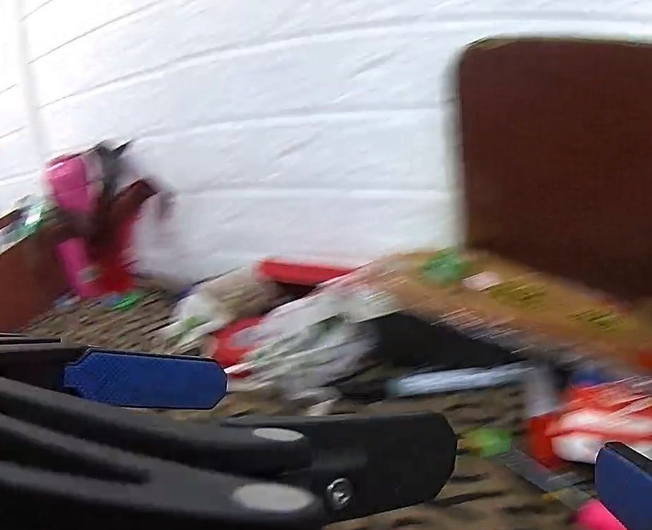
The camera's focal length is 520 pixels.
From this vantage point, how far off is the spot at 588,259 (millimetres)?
390 millimetres.
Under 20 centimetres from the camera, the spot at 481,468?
No.
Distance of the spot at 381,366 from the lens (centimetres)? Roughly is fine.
41 centimetres.
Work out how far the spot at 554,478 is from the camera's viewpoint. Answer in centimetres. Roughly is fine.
27 centimetres.
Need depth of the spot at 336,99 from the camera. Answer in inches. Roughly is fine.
19 inches.
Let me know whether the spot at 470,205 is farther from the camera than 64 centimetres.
No.
